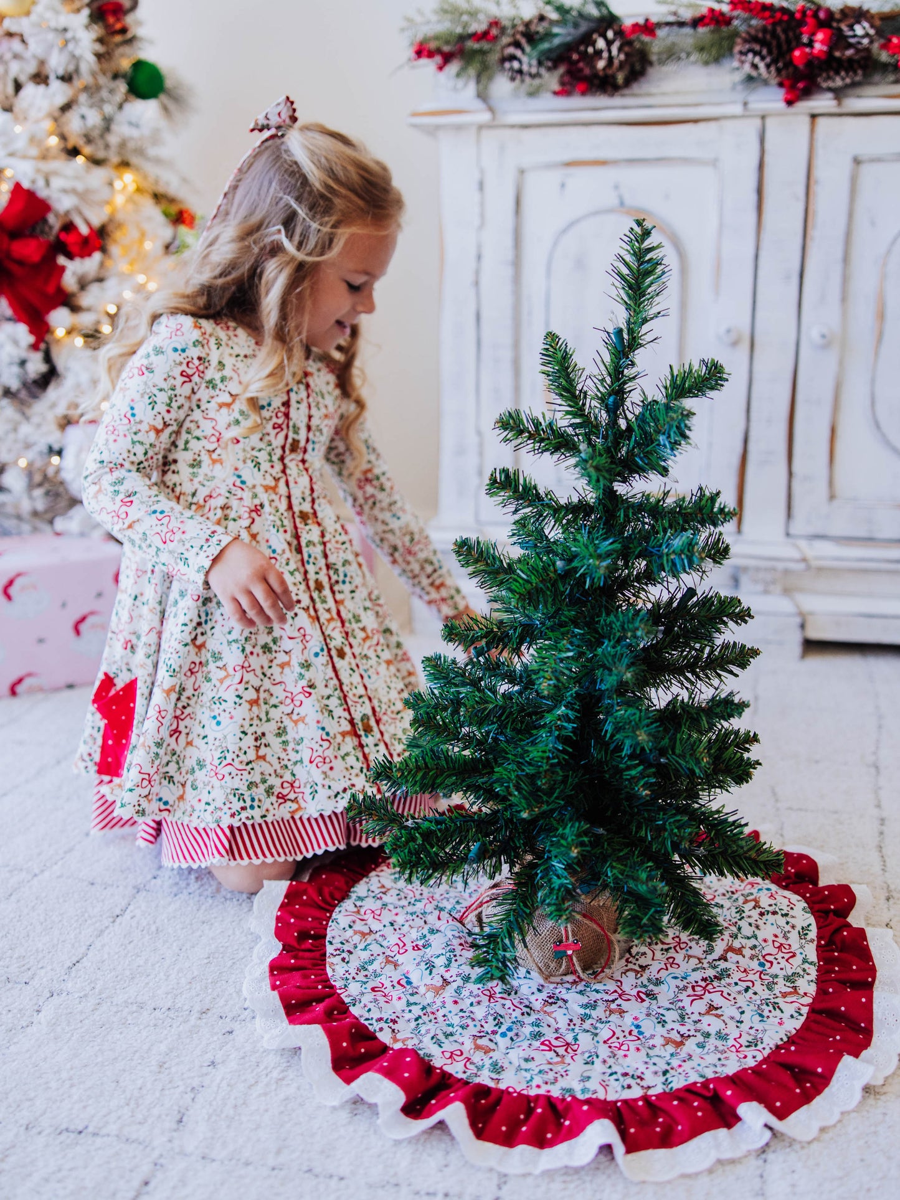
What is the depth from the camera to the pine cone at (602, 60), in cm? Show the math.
Opposite edges: (555, 93), (643, 40)
Actual size across the view ≈ 16.1 cm
Apparent size = √((643 − 555)² + (93 − 40)²) = 103 px
Focal length ≈ 1000 px
Depth = focal length × actual size ÷ apparent size = 1000 × 16.1 ÷ 103 = 156.3 cm
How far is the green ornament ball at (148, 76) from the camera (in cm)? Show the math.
Opposite edges: (145, 60), (145, 99)
Actual size across the view ≈ 6.9 cm
Apparent size = 99 − 60 = 39 px
Depth = focal length × actual size ÷ apparent size = 1000 × 6.9 ÷ 39 = 176.9 cm
